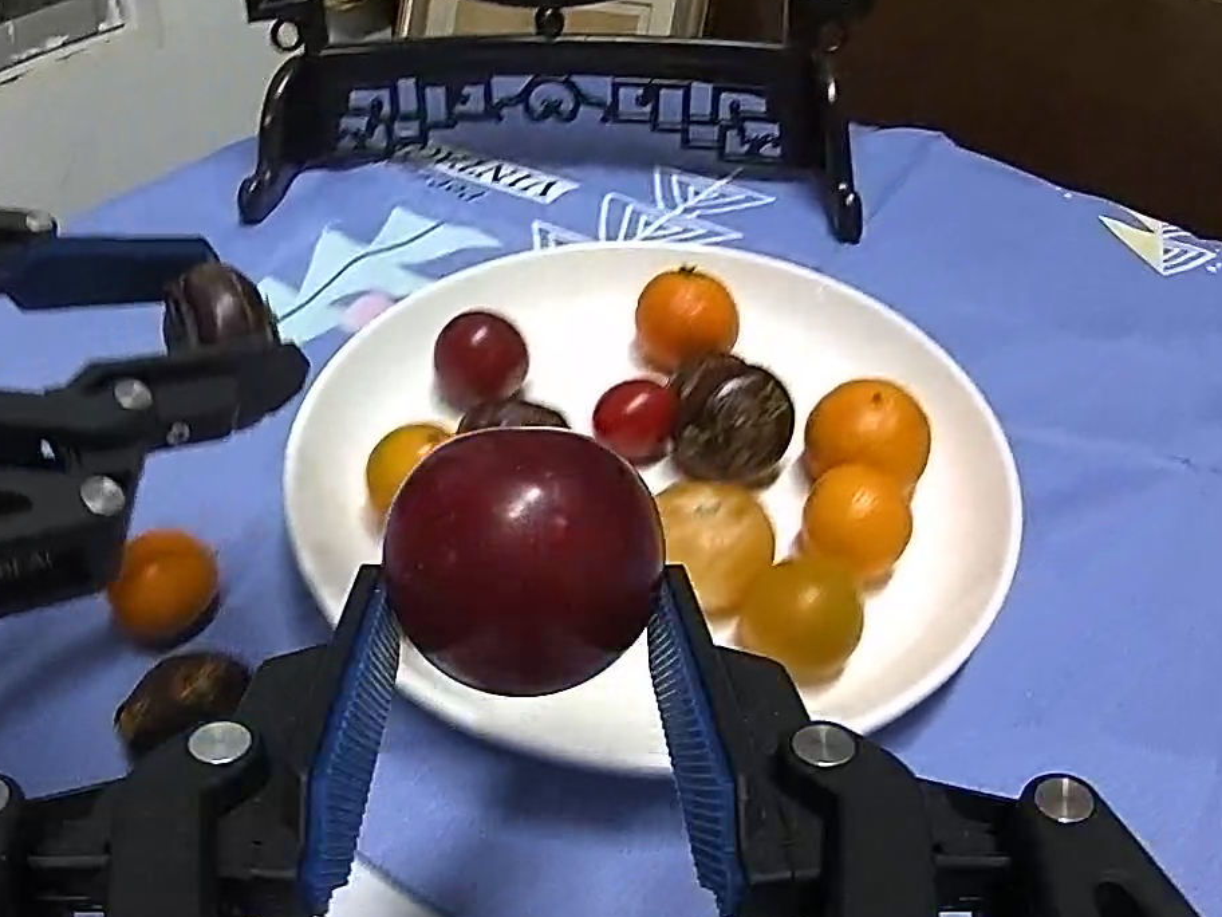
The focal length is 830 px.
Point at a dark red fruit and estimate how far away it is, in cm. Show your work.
Position in the image: (479, 358)
Endpoints: (434, 369), (525, 345)
Span in pixels = √((525 - 434)² + (369 - 345)²) = 94 px
True span ≈ 3.6 cm
Distance = focal length · true span / span in pixels = 830 · 3.6 / 94 = 31.8 cm
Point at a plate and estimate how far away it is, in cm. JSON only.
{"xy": [822, 334], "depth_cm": 34.1}
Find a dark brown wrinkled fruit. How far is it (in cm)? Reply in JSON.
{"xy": [188, 692], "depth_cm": 21.3}
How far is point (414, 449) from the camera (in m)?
0.259
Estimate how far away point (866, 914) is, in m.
0.051
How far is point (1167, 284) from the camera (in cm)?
40.2
